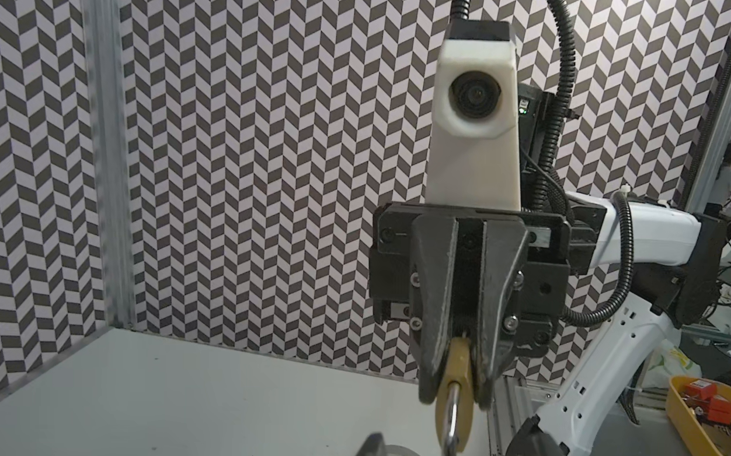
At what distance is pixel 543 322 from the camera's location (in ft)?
0.61

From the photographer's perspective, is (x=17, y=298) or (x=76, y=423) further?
(x=17, y=298)

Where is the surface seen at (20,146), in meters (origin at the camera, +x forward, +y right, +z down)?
(0.671, -0.461, -0.106)

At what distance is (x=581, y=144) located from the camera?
0.63 m

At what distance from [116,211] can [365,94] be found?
19.43 inches

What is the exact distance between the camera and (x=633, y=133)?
1.977 feet

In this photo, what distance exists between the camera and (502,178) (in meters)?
0.18

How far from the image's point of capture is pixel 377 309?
0.738 feet

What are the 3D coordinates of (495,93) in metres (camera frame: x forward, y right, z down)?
(0.160, 0.057, -0.054)

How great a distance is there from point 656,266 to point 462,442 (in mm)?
423

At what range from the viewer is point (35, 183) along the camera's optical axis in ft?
2.30

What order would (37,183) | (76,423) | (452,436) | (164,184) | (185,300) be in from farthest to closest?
(185,300)
(164,184)
(37,183)
(76,423)
(452,436)

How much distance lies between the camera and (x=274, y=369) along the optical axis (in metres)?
0.75

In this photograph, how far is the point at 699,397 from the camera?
25.34 inches

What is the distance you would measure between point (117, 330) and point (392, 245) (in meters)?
0.80

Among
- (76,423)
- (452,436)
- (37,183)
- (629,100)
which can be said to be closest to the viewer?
(452,436)

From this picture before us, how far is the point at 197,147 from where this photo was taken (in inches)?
30.85

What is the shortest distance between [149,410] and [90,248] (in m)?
0.30

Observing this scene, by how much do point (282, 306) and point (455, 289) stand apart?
0.71 metres

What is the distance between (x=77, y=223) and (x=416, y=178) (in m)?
0.57

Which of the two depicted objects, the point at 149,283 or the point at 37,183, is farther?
the point at 149,283

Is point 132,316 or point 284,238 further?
point 132,316

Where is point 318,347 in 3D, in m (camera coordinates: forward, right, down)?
(0.854, -0.085, 0.237)
